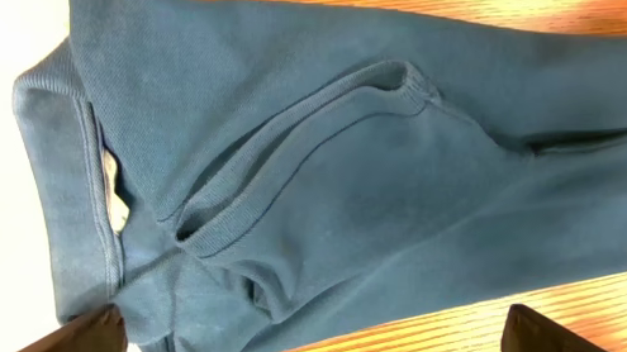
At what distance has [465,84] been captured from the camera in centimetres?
24.9

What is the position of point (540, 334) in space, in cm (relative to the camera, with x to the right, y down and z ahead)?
(4.5, 3.1, 8.0)

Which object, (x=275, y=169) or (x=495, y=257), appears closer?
(x=275, y=169)

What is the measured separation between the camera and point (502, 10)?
24.9 cm

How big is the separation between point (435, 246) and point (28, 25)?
0.273 m

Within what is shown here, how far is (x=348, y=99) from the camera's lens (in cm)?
22.8

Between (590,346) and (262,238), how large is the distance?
0.183 meters

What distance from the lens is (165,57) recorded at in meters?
0.201

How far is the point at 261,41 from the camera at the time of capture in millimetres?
212

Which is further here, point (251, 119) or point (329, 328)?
point (329, 328)

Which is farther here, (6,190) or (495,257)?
(495,257)

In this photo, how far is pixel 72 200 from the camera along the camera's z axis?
227mm

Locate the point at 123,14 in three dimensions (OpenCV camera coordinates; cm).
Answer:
(-8.8, -7.5, 19.0)

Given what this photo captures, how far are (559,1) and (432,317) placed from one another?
238 mm

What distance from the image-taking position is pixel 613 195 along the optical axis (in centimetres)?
29.6

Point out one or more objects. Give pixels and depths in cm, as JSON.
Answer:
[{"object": "shirt", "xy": [355, 166], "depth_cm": 24.7}, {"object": "ribbed sleeve cuff", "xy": [405, 82], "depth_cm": 23.1}, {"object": "collar", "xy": [77, 191], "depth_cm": 22.6}]

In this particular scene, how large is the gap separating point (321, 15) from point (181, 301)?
18.9cm

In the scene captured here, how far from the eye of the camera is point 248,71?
0.701 feet
